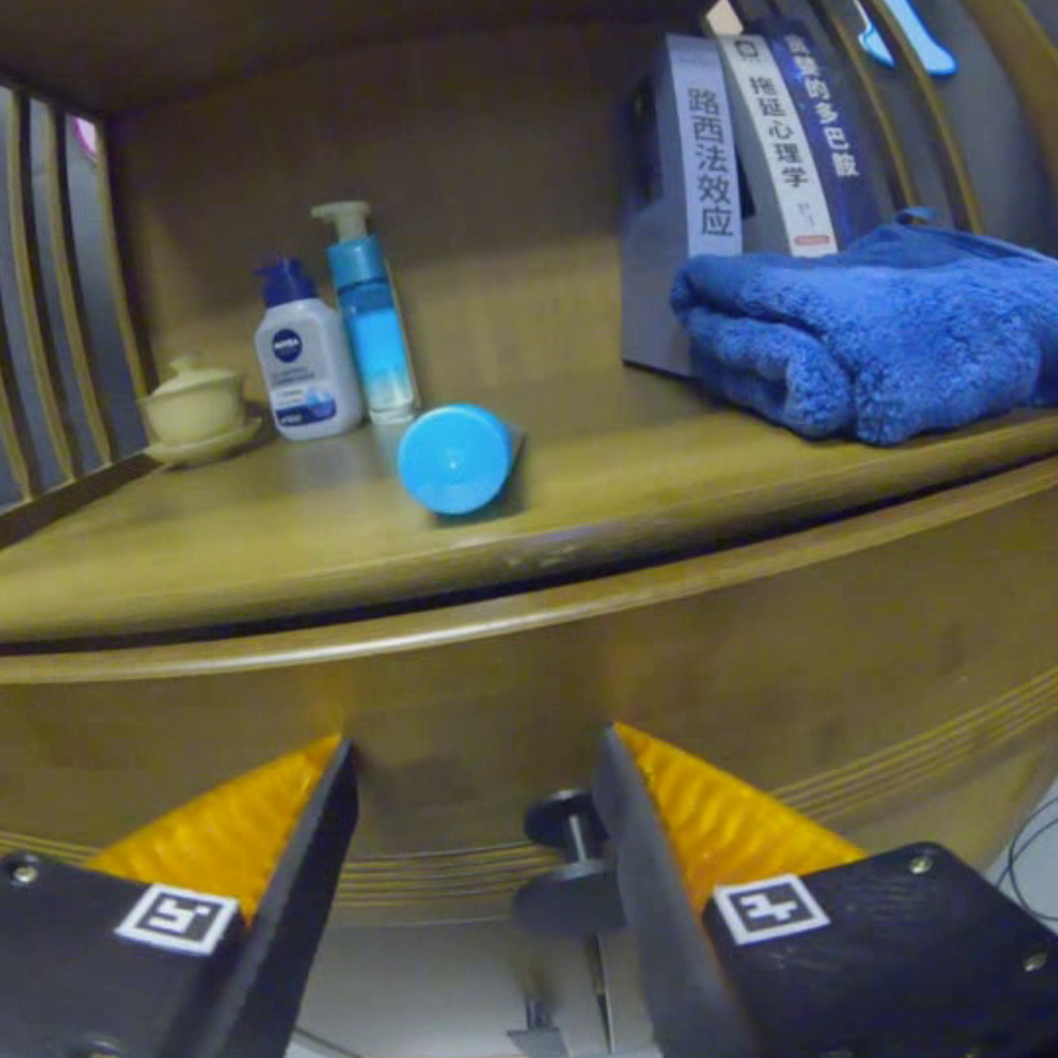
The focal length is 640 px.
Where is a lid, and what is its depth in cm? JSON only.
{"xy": [460, 444], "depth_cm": 16.4}
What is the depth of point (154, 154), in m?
0.426
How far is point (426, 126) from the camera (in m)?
0.432
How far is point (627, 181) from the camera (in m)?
0.437
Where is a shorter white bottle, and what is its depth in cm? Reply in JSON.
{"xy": [303, 350], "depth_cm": 39.4}
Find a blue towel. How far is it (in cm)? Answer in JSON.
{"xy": [888, 340], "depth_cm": 14.8}
